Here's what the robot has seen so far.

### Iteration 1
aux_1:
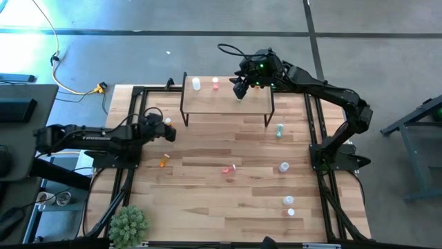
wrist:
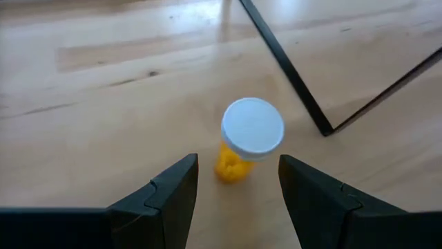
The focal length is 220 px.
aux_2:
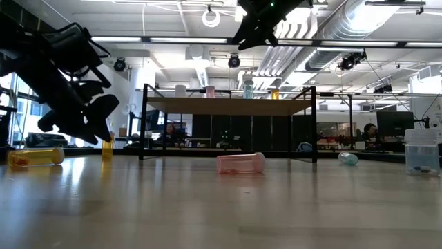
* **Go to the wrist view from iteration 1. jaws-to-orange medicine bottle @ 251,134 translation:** right by 0.1 cm; up by 2.2 cm; back by 1.5 cm

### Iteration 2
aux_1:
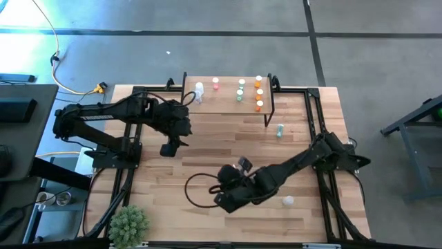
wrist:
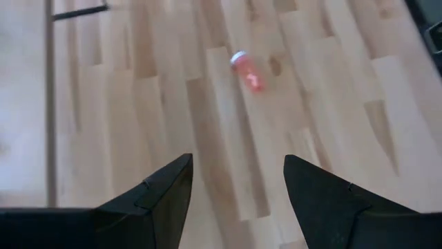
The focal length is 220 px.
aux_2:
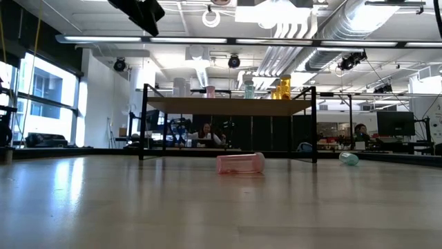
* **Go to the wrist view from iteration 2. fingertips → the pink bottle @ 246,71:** 28.0 cm
